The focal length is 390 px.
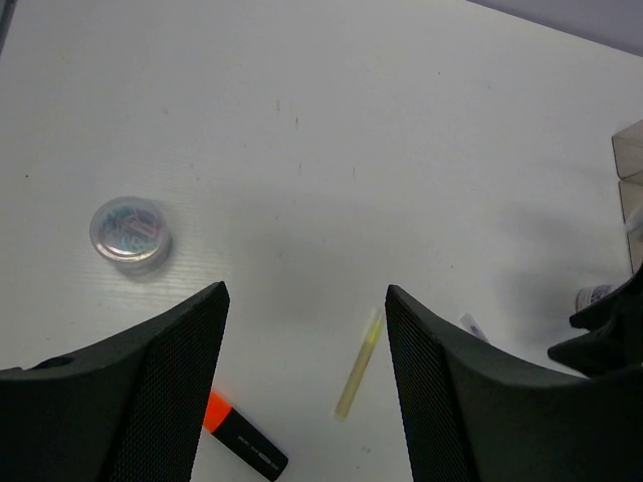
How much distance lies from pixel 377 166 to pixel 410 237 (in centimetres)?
9.4

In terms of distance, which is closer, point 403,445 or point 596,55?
point 403,445

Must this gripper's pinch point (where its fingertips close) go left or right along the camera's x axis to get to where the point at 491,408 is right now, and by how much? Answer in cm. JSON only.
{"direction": "right", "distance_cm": 3.1}

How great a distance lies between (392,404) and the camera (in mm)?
405

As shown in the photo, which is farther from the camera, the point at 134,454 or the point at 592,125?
the point at 592,125

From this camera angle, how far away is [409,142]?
49.2 cm

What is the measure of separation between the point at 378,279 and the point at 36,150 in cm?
36.1

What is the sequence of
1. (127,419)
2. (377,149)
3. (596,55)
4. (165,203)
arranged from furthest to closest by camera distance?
(596,55), (377,149), (165,203), (127,419)

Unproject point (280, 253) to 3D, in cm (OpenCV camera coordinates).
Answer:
(-4.1, 1.0, 41.0)

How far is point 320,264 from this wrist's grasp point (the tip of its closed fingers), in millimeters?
270

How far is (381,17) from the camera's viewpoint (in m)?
0.530

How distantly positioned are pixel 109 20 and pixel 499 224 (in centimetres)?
51.2

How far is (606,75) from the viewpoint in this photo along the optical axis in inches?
25.21

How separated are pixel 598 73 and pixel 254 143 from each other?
590 mm

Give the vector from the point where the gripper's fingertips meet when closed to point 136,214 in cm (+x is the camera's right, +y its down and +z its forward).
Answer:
(-15.0, -4.2, 18.2)

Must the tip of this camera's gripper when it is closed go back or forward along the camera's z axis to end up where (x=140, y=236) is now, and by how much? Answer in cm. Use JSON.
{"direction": "forward", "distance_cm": 18.0}

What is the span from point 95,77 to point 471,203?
17.69 inches

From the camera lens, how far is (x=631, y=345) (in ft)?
1.013

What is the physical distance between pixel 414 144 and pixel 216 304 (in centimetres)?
41.5

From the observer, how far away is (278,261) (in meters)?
0.407

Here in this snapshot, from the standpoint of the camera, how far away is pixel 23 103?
0.372 m

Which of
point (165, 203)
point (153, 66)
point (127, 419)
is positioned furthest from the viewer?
point (153, 66)

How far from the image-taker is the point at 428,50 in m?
0.540

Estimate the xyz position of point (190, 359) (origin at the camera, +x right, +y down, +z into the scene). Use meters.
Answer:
(-0.037, 0.033, 0.110)

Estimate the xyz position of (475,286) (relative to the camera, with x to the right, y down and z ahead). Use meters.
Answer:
(0.186, 0.052, 0.468)

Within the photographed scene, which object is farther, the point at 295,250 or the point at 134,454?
the point at 295,250

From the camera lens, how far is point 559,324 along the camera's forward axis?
49.1 centimetres
